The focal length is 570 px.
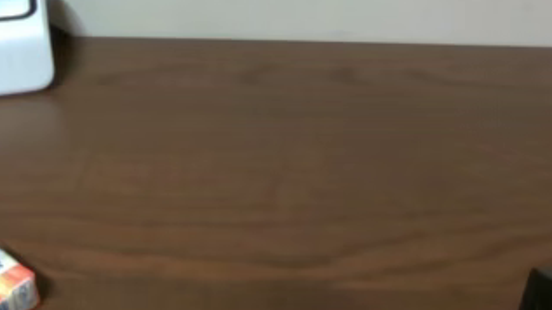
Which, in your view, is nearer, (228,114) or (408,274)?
(408,274)

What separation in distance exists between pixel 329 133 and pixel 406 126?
6.4cm

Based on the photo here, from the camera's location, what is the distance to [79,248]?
0.334 meters

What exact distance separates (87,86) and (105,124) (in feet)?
0.236

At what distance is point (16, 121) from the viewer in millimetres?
446

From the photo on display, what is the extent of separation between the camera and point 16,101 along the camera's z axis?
47.0 centimetres

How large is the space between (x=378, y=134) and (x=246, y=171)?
0.116 metres

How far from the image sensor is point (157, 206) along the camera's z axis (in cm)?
37.0

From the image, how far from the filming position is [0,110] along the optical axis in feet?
1.502

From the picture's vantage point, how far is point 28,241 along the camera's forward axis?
0.336 metres

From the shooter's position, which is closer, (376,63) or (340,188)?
(340,188)

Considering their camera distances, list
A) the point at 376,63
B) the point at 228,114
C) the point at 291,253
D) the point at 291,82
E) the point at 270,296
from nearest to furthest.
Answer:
the point at 270,296 → the point at 291,253 → the point at 228,114 → the point at 291,82 → the point at 376,63

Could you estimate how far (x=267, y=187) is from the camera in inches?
15.43

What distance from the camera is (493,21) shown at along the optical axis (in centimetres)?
59.5

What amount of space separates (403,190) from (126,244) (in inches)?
7.40

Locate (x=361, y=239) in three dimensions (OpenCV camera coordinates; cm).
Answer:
(5.1, 5.1, 35.5)

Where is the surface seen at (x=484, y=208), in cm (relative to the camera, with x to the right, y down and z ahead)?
(13.6, 3.4, 38.7)

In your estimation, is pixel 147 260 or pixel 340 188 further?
pixel 340 188

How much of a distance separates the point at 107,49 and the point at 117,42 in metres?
0.021

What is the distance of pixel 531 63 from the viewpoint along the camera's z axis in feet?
1.900

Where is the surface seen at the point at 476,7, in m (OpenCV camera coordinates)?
(0.203, -0.151, 0.586)

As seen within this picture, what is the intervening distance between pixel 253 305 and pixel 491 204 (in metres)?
0.181

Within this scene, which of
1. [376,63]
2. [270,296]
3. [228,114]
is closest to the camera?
[270,296]
